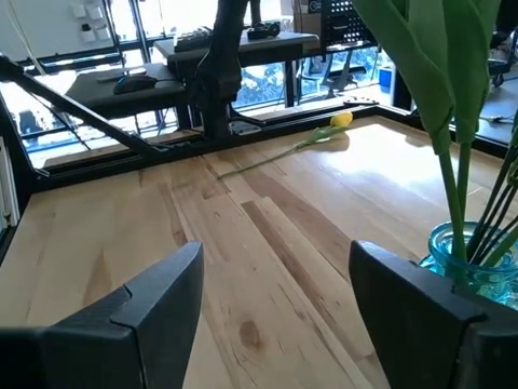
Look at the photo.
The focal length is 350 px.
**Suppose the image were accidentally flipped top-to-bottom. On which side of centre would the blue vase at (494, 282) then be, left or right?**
Right.

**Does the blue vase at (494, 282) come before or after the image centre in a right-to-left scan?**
Before.

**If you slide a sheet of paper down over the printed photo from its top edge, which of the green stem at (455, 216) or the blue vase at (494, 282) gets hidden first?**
The green stem.

